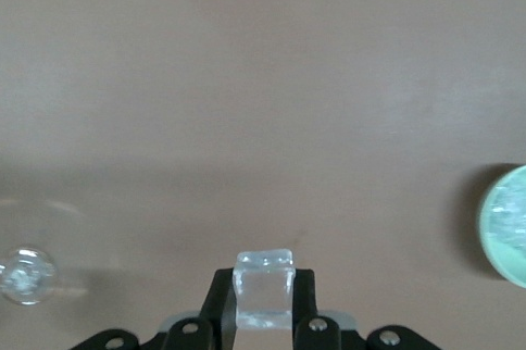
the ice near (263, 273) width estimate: 0.02 m
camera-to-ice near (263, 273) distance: 0.15 m
